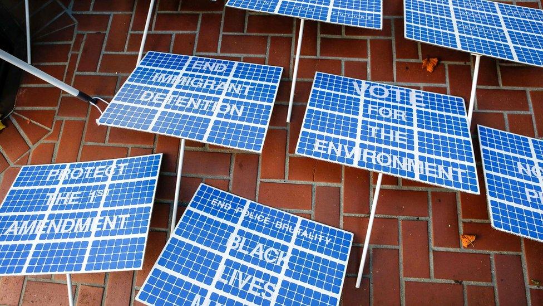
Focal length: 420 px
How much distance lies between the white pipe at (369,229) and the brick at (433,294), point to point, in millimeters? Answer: around 319 mm
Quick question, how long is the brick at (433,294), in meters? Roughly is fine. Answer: around 0.20 m
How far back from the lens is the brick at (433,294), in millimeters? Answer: around 1439 mm
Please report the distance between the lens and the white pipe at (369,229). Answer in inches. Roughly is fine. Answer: around 56 in
